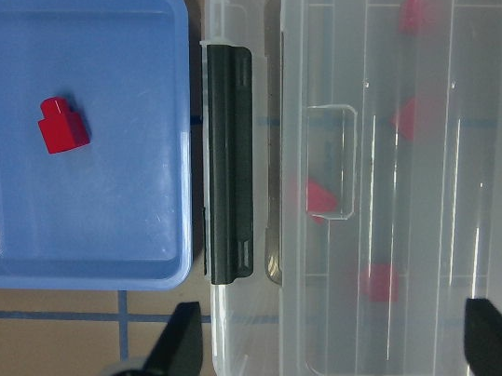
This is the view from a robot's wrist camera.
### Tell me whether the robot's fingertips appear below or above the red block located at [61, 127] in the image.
below

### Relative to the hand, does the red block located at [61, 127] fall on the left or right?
left

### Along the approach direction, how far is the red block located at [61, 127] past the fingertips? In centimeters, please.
30.5 centimeters

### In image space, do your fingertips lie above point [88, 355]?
yes

